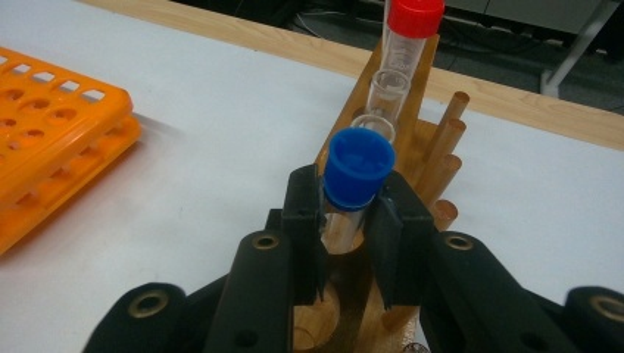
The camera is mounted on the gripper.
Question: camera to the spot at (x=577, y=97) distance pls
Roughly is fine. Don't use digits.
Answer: One thousand four hundred sixteen millimetres.

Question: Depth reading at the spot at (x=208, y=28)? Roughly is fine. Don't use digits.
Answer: Four hundred fourteen millimetres.

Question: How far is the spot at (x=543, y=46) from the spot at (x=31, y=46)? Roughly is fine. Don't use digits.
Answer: Two thousand one hundred twenty-seven millimetres.

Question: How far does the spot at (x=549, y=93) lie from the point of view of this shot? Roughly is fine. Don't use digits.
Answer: One thousand three hundred eighty-two millimetres.

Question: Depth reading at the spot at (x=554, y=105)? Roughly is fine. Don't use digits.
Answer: Three hundred forty-three millimetres.

